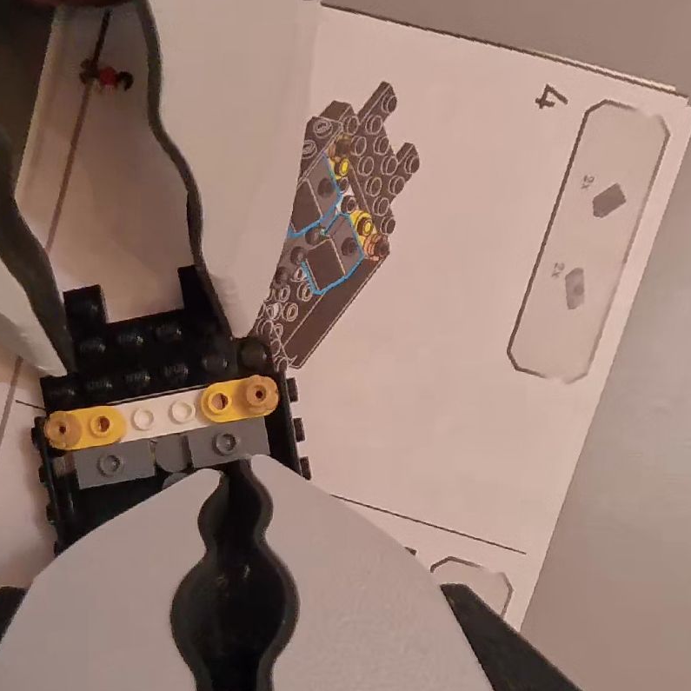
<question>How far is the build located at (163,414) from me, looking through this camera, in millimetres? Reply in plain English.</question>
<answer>The depth is 142 millimeters.</answer>
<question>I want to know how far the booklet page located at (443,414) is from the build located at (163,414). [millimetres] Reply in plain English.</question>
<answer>My estimate is 59 millimeters.</answer>
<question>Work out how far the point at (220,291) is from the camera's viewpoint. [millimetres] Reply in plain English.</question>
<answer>130 millimeters, roughly.</answer>
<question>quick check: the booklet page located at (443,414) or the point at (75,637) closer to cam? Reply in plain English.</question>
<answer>The point at (75,637) is the nearer one.</answer>
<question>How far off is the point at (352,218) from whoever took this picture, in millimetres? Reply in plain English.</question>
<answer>It's 159 millimeters away.</answer>
